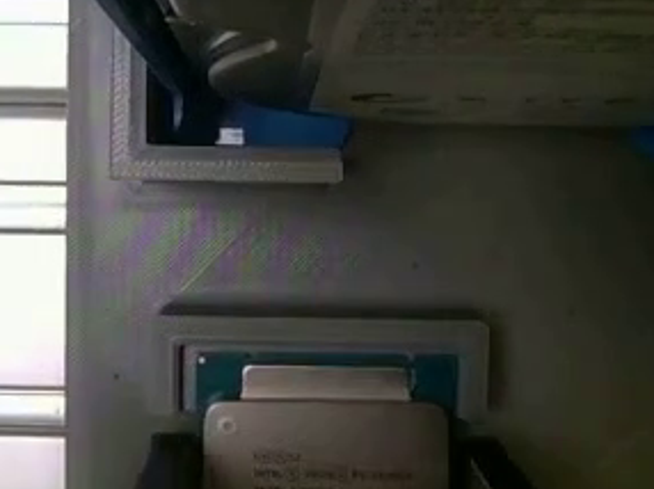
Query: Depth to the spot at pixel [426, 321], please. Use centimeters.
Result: 15.6
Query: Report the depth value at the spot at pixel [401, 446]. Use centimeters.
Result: 15.0
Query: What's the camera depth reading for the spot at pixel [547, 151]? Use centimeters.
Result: 16.5
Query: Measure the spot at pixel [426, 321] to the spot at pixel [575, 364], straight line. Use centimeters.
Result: 3.2
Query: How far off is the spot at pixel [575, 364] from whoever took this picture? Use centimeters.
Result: 16.9
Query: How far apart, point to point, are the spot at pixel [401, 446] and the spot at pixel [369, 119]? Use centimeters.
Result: 5.7
